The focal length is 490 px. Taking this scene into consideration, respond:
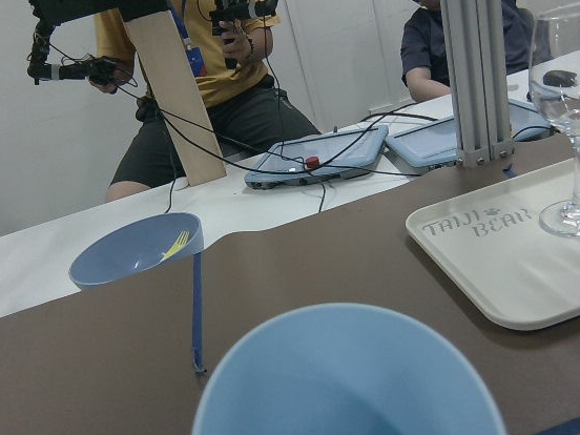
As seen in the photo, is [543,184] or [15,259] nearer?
[543,184]

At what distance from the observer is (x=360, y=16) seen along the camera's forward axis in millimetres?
2340

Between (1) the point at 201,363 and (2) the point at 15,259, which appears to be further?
(2) the point at 15,259

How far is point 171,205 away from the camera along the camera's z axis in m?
1.115

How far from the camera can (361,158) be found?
98.1 cm

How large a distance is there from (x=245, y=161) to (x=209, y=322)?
0.816 m

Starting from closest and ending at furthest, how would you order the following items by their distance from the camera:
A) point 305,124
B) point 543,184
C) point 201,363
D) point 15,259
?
point 201,363
point 543,184
point 15,259
point 305,124

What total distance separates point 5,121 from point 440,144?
2045 mm

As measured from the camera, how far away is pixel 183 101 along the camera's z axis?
1131 millimetres

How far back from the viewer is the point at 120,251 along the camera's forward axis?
0.782 m

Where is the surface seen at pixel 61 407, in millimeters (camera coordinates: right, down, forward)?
(-201, 167, 434)

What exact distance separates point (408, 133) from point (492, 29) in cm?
48.4

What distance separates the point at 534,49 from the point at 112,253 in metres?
0.638

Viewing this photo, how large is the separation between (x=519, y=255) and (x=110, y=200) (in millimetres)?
1135

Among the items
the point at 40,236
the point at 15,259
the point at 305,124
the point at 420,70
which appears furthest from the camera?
the point at 420,70

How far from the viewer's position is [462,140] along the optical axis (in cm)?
60.9

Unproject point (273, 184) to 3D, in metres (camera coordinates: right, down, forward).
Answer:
(-0.034, -0.070, 1.035)

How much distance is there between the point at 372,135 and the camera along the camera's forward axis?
108.4 centimetres

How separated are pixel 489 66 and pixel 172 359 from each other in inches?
18.81

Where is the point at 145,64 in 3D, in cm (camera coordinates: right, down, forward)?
(-31.6, -33.5, 108.8)

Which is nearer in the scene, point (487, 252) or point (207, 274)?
point (487, 252)

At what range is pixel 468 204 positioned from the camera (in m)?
0.537

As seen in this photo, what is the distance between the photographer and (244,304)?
1.626 ft
